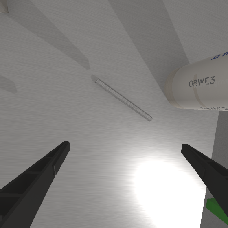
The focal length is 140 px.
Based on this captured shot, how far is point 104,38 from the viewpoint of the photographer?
0.157 metres

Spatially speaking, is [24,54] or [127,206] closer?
[24,54]

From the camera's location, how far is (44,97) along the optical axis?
0.145 metres

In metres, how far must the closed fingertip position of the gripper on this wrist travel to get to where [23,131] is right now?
0.106

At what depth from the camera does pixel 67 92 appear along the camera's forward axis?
151mm

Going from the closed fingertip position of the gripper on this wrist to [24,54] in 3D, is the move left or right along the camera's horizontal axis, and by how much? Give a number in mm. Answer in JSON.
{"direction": "left", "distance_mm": 97}

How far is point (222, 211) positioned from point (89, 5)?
1900mm

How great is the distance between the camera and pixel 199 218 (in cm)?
21.6

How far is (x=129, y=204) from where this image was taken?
0.182m

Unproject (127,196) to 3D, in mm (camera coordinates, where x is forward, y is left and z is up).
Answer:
(180, -17, -106)

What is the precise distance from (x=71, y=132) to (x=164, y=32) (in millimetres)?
166

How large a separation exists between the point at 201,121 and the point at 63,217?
217 mm

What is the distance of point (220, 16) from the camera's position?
0.199 meters

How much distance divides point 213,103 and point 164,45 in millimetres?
96

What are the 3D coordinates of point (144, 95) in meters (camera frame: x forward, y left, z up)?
(0.176, -0.038, 0.023)

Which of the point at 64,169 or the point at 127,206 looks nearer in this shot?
the point at 64,169

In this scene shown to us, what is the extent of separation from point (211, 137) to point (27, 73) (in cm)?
25.3

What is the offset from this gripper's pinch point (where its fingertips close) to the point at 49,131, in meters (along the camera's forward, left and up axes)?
(0.038, 0.078, 0.007)

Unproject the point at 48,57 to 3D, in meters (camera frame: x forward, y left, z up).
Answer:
(0.144, 0.067, 0.057)

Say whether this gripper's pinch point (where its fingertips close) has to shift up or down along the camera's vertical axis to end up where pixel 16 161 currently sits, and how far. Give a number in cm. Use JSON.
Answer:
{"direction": "down", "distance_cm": 2.3}

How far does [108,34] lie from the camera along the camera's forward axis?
0.518 ft

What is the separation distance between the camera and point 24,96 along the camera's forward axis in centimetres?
14.0

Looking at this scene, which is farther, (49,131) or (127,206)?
(127,206)

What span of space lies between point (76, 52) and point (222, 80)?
0.137m

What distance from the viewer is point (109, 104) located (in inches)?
6.48
